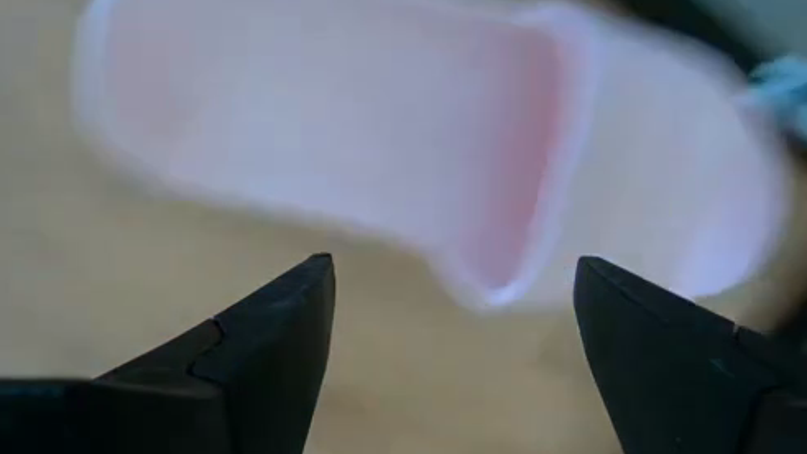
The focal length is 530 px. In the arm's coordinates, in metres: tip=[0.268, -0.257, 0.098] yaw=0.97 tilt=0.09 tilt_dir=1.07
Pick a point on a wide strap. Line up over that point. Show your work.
Wide strap: pixel (439, 157)
Where the gripper would land: (419, 165)
Error right in the image ≈ 0.007 m
Error up in the image ≈ 0.002 m
Image right, in the arm's axes = (cos(yaw), sin(yaw)) = (cos(0.97), sin(0.97)) = (0.565, 0.825)
Image up, in the arm's axes = (-sin(yaw), cos(yaw)) = (-0.825, 0.565)
Move = error right × image right + error up × image up = 0.007 × (0.565, 0.825) + 0.002 × (-0.825, 0.565) = (0.002, 0.007) m
New position = tip + move = (0.268, -0.257) + (0.002, 0.007) = (0.270, -0.250) m
Length of the move = √(0.002² + 0.007²) = 0.007 m
Lined up already (within 0.02 m)? 0.007 < 0.02, so yes
